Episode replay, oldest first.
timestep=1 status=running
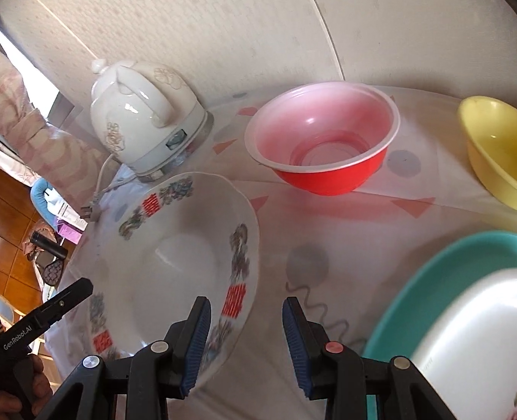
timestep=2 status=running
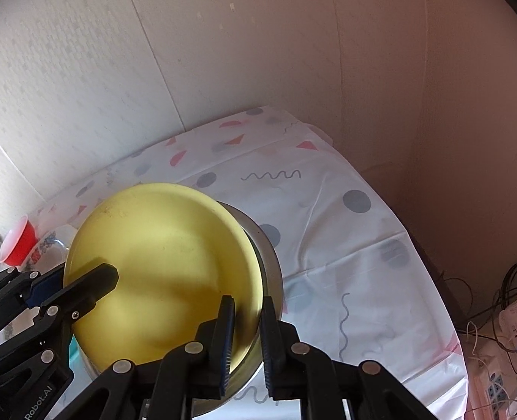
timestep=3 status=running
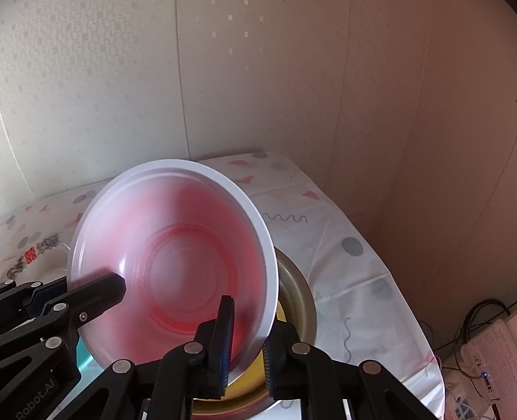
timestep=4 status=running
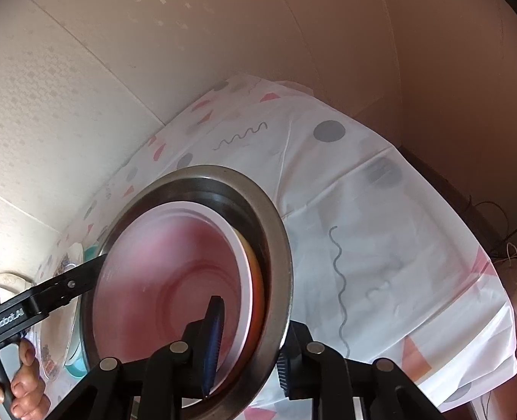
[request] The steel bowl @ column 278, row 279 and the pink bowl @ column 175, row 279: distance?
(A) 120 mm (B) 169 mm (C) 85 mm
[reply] C
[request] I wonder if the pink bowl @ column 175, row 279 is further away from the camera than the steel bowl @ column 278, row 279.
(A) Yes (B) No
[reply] A
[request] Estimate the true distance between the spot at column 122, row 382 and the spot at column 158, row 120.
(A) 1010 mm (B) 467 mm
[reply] B
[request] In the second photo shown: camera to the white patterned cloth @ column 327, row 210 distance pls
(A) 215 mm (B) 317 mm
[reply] A
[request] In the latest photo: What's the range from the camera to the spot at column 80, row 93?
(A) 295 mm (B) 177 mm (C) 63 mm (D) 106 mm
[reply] A
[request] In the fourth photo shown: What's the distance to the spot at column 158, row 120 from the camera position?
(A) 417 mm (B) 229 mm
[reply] A
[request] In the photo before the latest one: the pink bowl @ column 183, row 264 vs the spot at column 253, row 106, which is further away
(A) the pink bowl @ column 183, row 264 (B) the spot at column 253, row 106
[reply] B
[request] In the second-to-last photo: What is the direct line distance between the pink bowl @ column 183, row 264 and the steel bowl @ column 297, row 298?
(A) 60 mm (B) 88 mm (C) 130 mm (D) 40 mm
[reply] B
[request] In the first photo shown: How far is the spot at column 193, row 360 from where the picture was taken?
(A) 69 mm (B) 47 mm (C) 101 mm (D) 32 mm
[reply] A
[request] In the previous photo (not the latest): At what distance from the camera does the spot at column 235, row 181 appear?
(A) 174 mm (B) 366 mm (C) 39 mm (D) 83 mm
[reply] B
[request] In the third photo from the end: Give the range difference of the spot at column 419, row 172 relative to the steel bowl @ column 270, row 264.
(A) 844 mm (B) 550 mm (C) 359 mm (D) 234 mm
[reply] B
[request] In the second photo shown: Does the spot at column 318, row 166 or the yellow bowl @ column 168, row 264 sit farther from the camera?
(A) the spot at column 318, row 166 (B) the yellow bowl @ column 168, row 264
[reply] A
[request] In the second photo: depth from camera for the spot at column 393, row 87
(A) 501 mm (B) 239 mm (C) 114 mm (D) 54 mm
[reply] A
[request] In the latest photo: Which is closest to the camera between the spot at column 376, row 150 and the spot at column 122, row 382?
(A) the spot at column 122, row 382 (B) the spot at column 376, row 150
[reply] A
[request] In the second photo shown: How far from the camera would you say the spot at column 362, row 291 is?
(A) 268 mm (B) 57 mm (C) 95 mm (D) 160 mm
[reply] D
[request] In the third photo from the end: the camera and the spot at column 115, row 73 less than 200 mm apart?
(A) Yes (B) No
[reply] B
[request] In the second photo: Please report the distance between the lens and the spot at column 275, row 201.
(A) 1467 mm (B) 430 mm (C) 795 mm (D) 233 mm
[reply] D
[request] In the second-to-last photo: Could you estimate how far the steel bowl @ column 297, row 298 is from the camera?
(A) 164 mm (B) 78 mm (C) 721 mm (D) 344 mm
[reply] A
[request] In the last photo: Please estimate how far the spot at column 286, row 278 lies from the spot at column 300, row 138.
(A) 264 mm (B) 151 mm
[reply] B
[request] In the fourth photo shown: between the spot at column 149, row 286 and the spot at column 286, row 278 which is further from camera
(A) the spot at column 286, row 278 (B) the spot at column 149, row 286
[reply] B
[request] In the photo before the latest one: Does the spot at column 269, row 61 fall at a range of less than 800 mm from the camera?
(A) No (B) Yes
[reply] B
